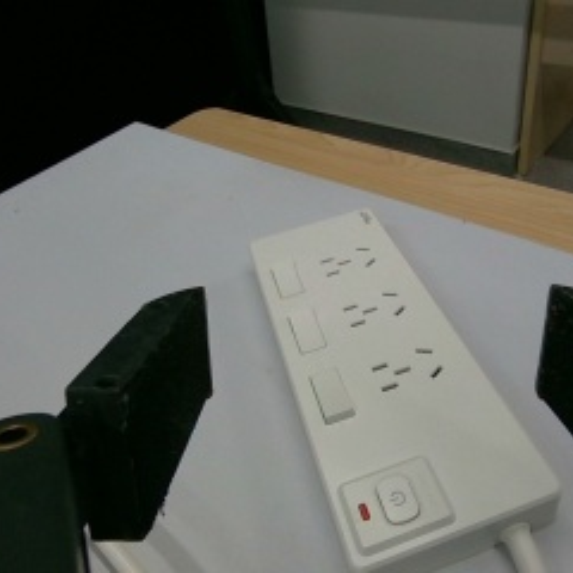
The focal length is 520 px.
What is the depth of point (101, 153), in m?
0.530
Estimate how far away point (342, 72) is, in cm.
159.6
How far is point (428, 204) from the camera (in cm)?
42.0
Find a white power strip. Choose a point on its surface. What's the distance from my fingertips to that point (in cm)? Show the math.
Where the fingertips would meet: pixel (372, 316), depth ≈ 11.2 cm
White power strip: pixel (430, 464), depth ≈ 20.8 cm
Forward = object depth − fingertip depth = 20.8 − 11.2 = 9.6 cm
Right of the fingertips ≈ 3.1 cm
Down from the fingertips ≈ 6.5 cm
Distance = √(forward² + right² + down²) = √(9.6² + 3.1² + 6.5²) = 12.0 cm
